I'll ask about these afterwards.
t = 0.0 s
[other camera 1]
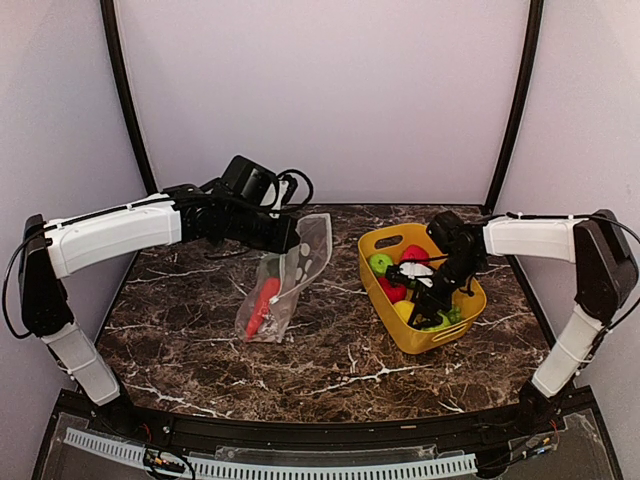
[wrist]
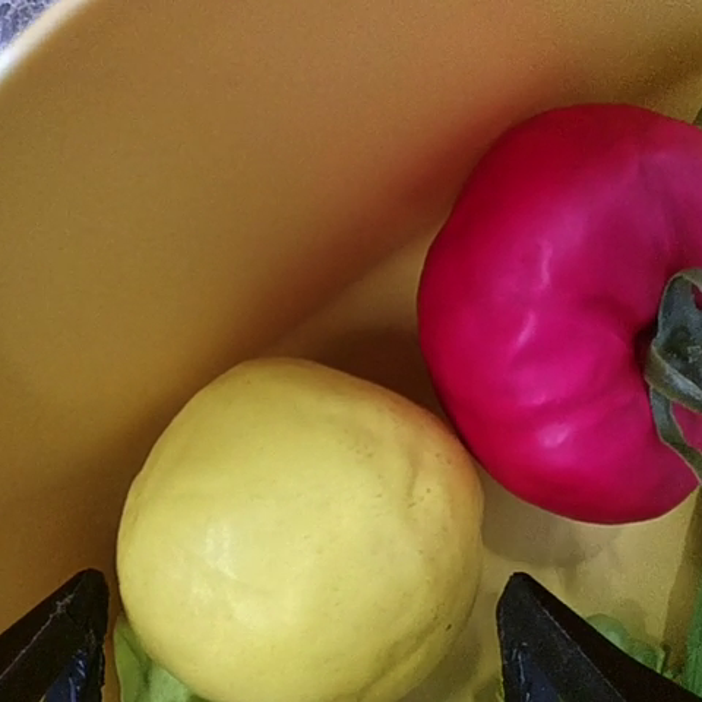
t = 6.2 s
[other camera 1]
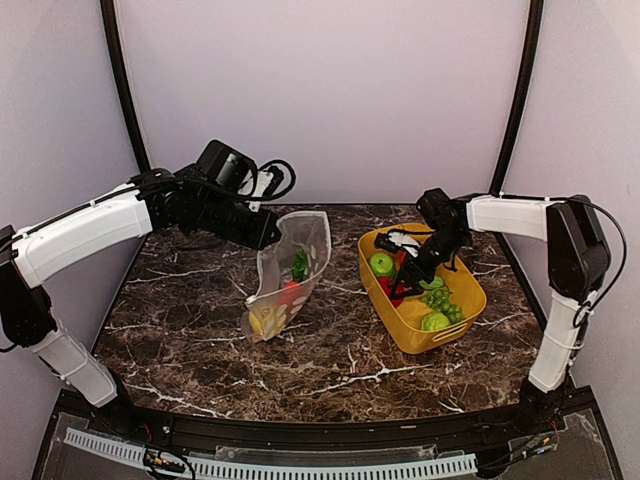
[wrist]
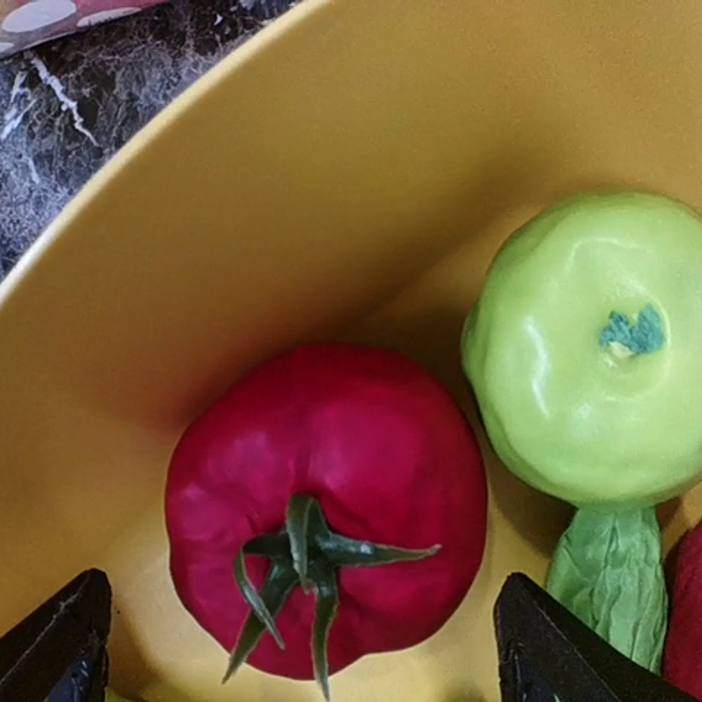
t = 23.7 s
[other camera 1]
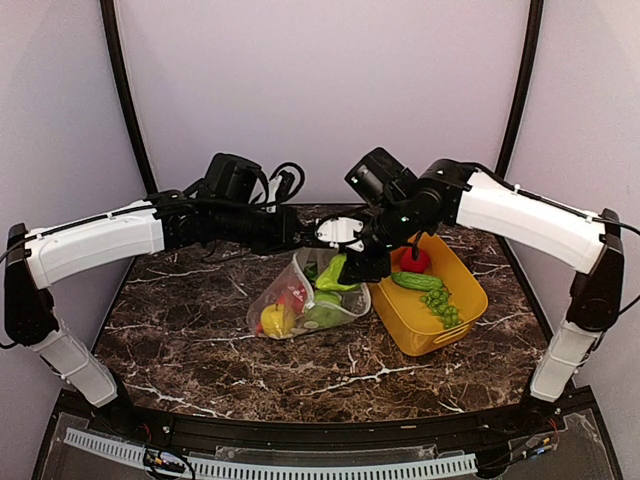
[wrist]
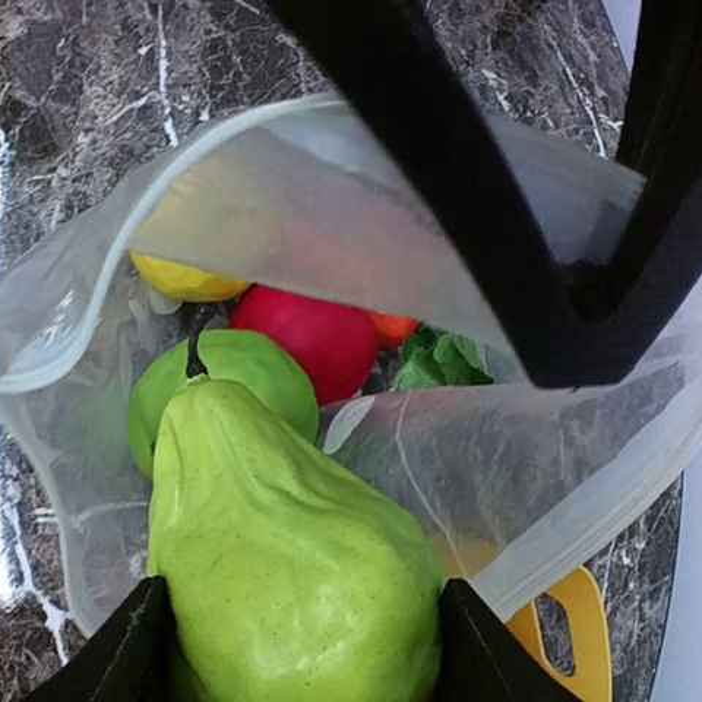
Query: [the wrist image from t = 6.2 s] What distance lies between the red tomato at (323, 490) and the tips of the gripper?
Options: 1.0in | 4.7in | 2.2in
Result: 1.0in
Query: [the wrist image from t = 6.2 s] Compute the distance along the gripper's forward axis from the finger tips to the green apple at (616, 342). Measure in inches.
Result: 0.4in
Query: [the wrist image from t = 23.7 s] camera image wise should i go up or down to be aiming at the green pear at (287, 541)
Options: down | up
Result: up
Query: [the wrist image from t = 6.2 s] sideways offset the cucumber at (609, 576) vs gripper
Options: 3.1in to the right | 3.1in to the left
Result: 3.1in to the right
